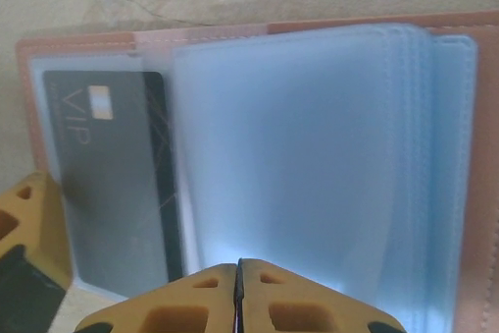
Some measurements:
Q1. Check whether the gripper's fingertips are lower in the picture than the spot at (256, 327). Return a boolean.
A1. False.

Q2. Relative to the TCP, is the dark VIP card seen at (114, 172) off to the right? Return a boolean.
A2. False

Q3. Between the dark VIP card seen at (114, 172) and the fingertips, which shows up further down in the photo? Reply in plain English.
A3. The fingertips are further down in the photo.

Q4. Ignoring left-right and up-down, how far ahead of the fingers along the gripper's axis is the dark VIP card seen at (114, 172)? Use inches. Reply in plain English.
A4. The forward distance from the fingertips along the gripper's pointing direction to the dark VIP card seen at (114, 172) is 1.8 in.

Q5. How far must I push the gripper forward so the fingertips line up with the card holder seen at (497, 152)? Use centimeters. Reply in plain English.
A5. Looking down the gripper's axis, the fingertips are behind the card holder seen at (497, 152) by 0.7 cm.

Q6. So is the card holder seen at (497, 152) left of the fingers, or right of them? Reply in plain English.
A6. With the gripper as reference, the card holder seen at (497, 152) sits to the right.

